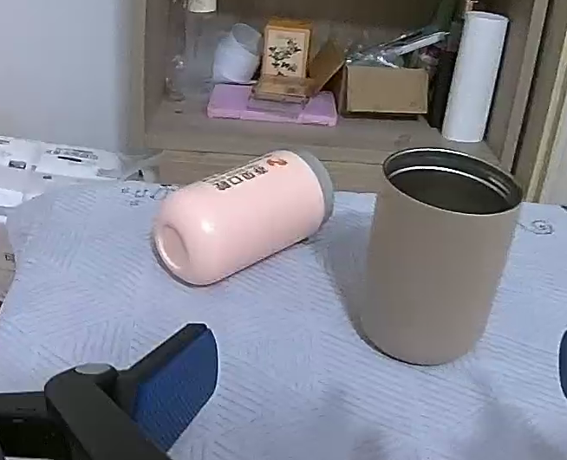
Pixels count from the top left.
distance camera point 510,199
31.5 centimeters.
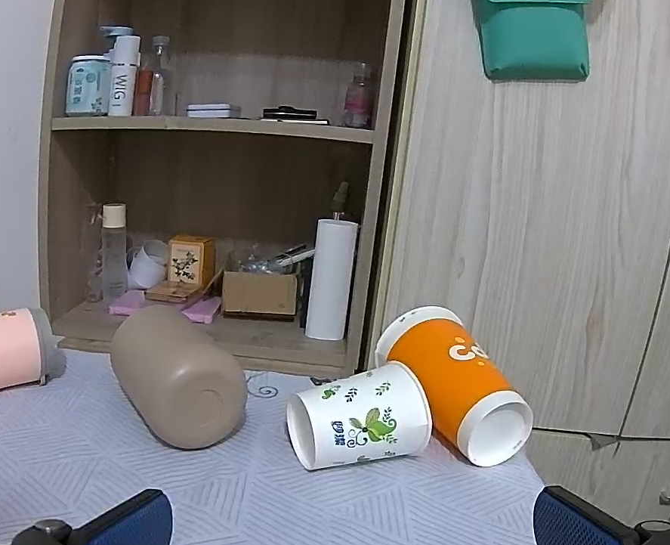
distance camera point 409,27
67.3 centimeters.
